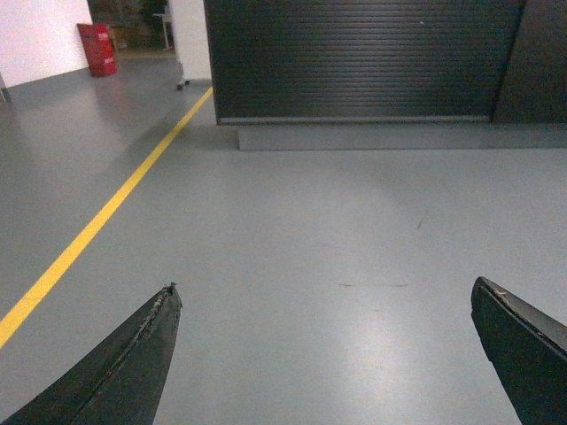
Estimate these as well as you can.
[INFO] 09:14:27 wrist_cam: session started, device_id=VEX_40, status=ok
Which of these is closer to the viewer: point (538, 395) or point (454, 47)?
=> point (538, 395)
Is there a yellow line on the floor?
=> Yes, a yellow line runs along the floor on the left side.
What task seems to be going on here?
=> No clear task is visible; the gripper is open with nothing between its jaws.
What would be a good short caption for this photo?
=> Gripper above an empty grey floor
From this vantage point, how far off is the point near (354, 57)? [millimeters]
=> 1469 millimetres
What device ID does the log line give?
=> VEX_40
